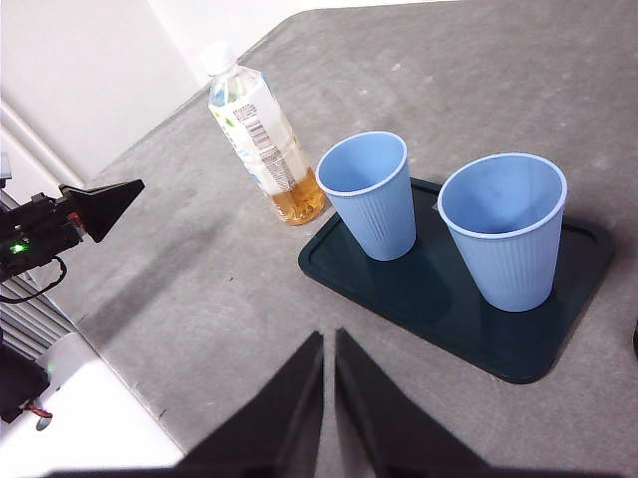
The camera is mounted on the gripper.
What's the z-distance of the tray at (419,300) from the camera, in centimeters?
about 40.0 cm
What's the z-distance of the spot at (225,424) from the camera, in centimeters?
about 7.7 cm
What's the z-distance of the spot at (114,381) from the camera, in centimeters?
about 47.4 cm
